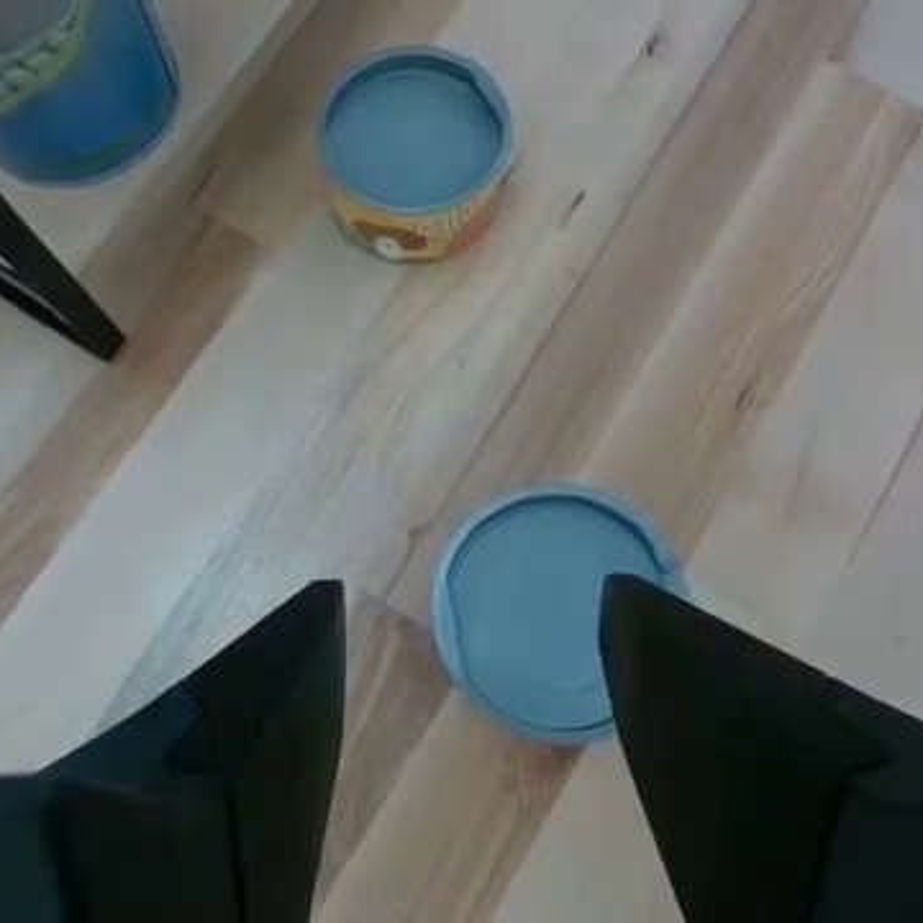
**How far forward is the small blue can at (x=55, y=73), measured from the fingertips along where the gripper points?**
5.4 in

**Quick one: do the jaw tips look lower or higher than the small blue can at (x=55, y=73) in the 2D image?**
lower

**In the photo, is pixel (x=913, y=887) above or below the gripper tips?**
below

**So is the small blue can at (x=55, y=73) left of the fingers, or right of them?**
left

